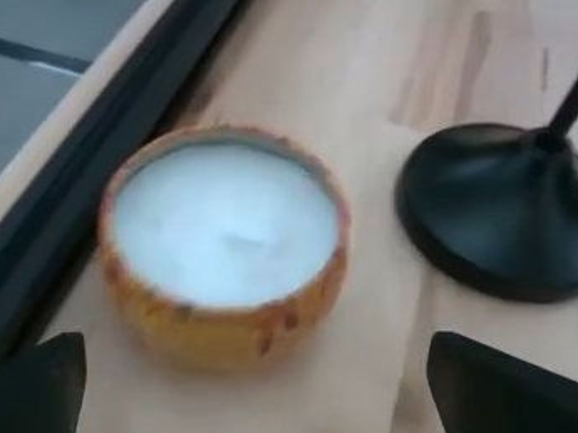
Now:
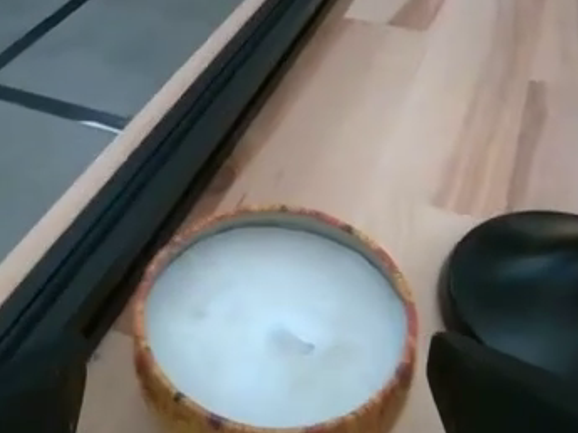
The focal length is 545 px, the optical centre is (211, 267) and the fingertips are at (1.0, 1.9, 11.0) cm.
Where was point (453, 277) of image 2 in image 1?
[408, 183]
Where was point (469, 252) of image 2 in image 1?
[420, 160]
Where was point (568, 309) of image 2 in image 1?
[503, 201]
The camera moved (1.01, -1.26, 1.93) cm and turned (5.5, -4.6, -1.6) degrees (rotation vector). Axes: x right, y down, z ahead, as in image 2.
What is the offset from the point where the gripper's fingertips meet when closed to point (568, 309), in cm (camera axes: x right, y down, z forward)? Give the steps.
In image 1: (503, 201)
Lens distortion: small
With the camera's turn undone = (503, 201) rotated by (-5.5, 4.6, 1.6) degrees = (561, 261)
Shift in y = 261 - 309 = -48 px
Pixels from centre = 261 - 267 = -6 px
Depth = (focal length · move down - pixels from centre · move ahead) / shift = (545 · (-1.26) - (-6) · 1.93) / (-48) = (-686.7 - (-11.58)) / (-48) = -675.12 / (-48) = 14.1 cm
Right of the camera ≈ 9.4 cm
Down from the camera ≈ 1.1 cm
From the fingertips = (right, down, depth) - fingertips = (9.4, 1.1, 14.1) - (1.0, 1.9, 11.0) = (8.4, -0.8, 3.1) cm
Would the fingertips close on that exact spot? no
